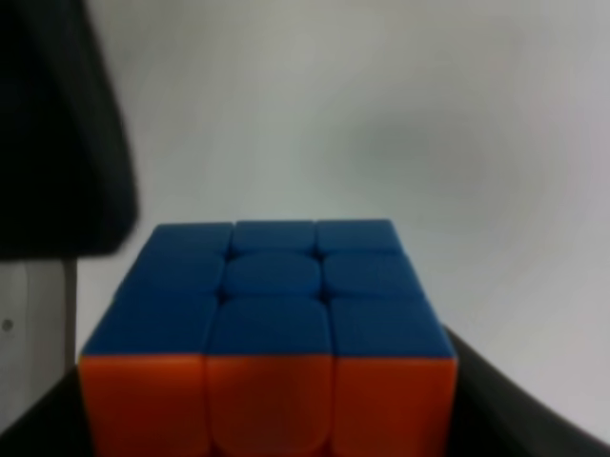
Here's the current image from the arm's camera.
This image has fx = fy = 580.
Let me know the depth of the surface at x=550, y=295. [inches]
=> approximately 14.1 inches
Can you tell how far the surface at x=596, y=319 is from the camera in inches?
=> approximately 13.9 inches
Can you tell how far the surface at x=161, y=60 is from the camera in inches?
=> approximately 15.6 inches
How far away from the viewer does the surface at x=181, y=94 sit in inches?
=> approximately 15.4 inches
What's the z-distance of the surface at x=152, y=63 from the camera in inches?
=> approximately 15.6 inches
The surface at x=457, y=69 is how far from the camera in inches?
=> approximately 15.3 inches
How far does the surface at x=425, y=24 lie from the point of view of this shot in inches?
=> approximately 15.6 inches
